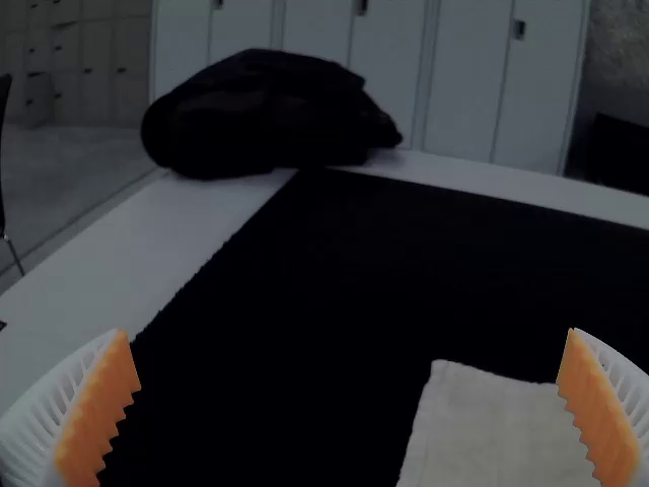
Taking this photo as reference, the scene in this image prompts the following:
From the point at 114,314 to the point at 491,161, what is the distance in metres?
3.242

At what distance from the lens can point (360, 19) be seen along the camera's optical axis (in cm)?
322.8

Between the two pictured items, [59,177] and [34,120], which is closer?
[59,177]

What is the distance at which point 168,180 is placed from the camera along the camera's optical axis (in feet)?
2.726

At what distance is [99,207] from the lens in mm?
2638

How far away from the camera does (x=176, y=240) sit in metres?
0.641

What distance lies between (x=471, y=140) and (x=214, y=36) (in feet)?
6.115

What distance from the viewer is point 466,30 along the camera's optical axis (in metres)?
3.124

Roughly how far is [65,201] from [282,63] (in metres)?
2.243

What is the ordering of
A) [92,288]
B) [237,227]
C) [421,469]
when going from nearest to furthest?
[421,469], [92,288], [237,227]

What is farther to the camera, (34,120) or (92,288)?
(34,120)

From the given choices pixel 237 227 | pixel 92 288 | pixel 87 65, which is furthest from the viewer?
pixel 87 65

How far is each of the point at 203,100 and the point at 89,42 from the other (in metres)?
3.679

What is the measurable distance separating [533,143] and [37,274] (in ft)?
10.739

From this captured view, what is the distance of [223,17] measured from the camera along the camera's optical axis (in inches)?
133.19

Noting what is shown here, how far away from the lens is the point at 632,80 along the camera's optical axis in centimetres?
342.4

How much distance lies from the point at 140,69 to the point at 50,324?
379.9cm

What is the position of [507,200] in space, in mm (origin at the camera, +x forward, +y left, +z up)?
(861, -245, 85)

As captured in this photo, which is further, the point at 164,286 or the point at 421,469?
the point at 164,286

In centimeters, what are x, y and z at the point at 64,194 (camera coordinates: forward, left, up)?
(275.1, 163.7, 33.5)

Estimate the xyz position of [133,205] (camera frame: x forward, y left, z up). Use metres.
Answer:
(0.728, 0.309, 0.067)

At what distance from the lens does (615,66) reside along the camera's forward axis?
3.415m

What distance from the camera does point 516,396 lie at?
1.400 ft
